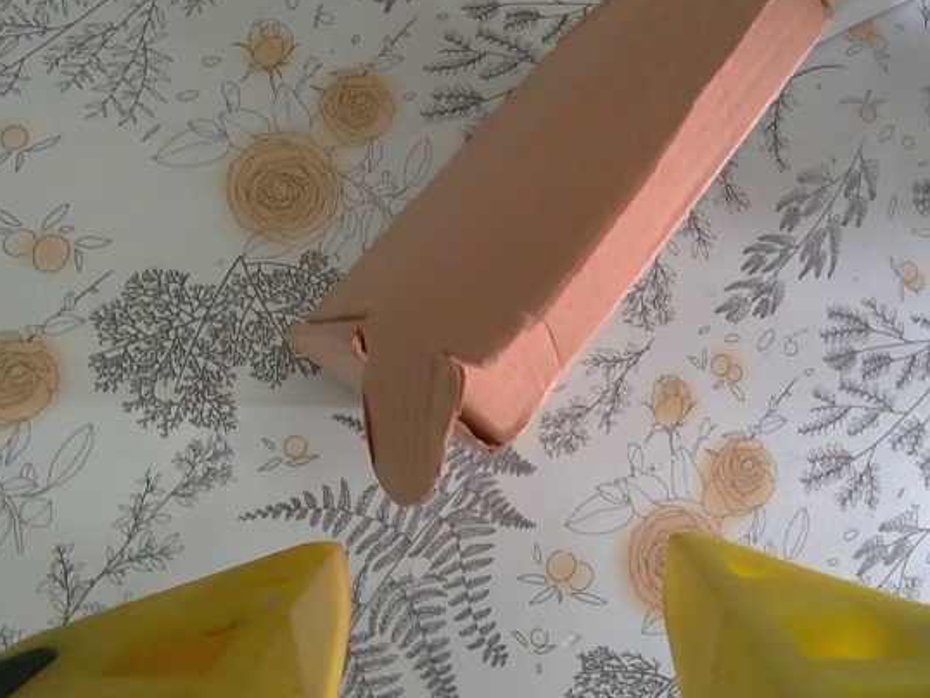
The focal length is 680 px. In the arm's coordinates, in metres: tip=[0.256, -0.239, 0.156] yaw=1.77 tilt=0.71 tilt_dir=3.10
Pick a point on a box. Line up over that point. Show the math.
Box: pixel (576, 204)
Spot straight below the gripper: (422, 523)
Error right in the image ≈ 0.015 m
Error up in the image ≈ 0.059 m
Image right, in the arm's axes = (cos(yaw), sin(yaw)) = (cos(1.77), sin(1.77)) = (-0.198, 0.980)
Image up, in the arm's axes = (-sin(yaw), cos(yaw)) = (-0.980, -0.198)
Move = error right * image right + error up * image up = 0.015 * (-0.198, 0.980) + 0.059 * (-0.980, -0.198) = (-0.061, 0.003) m
Goal = tip + move = (0.256, -0.239) + (-0.061, 0.003) = (0.195, -0.236) m
Distance to move = sqrt((-0.061)^2 + 0.003^2) = 0.061 m
Lined up before moving (within 0.02 m)? 0.061 >= 0.02, so no
